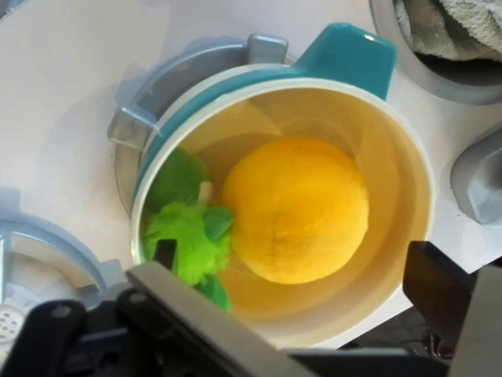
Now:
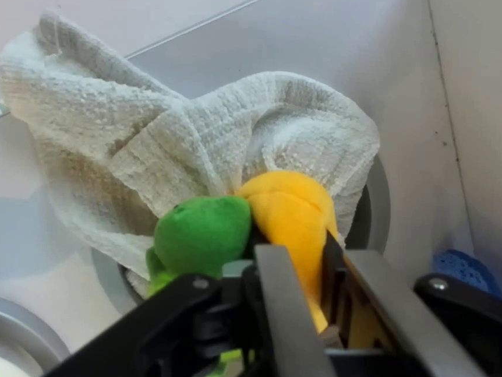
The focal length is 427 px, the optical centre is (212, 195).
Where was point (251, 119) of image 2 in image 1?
out of view
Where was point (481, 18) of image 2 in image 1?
out of view
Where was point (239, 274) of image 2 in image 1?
on the gripper
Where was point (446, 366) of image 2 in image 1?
on the gripper
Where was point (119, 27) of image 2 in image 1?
out of view
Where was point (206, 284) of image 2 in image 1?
on the gripper
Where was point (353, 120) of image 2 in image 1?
out of view
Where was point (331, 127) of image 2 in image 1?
out of view
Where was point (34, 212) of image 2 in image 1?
out of view
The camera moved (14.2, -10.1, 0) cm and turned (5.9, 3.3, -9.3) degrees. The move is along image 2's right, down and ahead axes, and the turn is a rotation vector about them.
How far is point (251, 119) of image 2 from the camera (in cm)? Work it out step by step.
Match in image 1: out of view, so can't triangulate
Depth by eye ~ 18.2 cm
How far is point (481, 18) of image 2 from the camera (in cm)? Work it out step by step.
Match in image 1: out of view, so can't triangulate
Depth by eye ~ 17.6 cm
